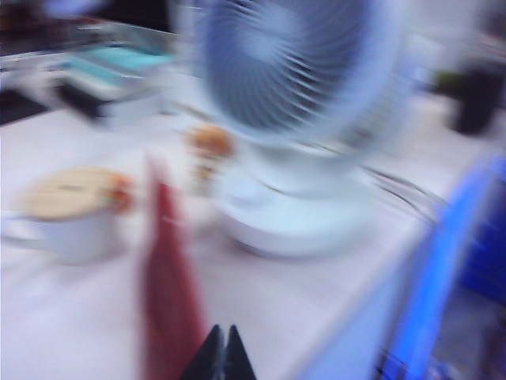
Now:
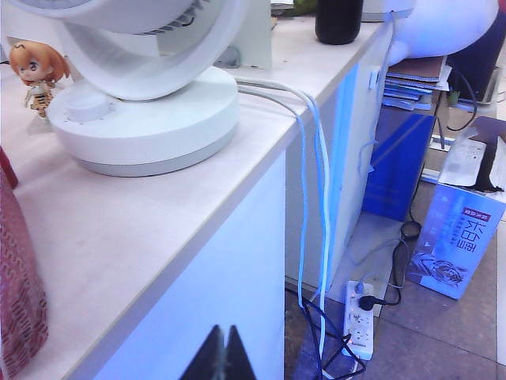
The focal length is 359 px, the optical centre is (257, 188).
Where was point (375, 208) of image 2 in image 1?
[475, 286]
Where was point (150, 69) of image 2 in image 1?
[302, 167]
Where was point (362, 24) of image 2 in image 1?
[497, 111]
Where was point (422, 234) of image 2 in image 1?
out of view
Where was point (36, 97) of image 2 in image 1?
[203, 168]
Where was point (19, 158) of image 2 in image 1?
[181, 220]
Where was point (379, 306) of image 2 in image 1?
out of view
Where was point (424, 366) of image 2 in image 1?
out of view
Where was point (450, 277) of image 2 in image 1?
out of view
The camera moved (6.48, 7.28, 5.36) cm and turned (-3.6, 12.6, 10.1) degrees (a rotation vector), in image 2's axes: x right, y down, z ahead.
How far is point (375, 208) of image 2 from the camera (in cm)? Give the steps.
Same point in image 1: (475, 286)
Lens distortion: small
Corrected for the turn = (475, 286) rotated by (3.6, -12.6, -10.1) degrees = (387, 225)
Parallax in y = 225 - 208 = 17 px
Pixels from centre = 225 - 188 = 37 px
Depth = (focal length * move down - pixels from centre * move ahead) / parallax = (359 * 7.28 - 37 * 5.36) / 17 = (2613.52 - 198.32) / 17 = 2415.2 / 17 = 142.1 cm
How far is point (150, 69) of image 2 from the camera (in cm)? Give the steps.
Same point in image 1: (302, 167)
Lens distortion: small
Corrected for the turn = (302, 167) rotated by (3.6, -12.6, -10.1) degrees = (217, 144)
Parallax in y = 144 - 69 = 75 px
Pixels from centre = 144 - 188 = -44 px
Depth = (focal length * move down - pixels from centre * move ahead) / parallax = (359 * 7.28 - (-44) * 5.36) / 75 = (2613.52 - (-235.84)) / 75 = 2849.36 / 75 = 38.0 cm
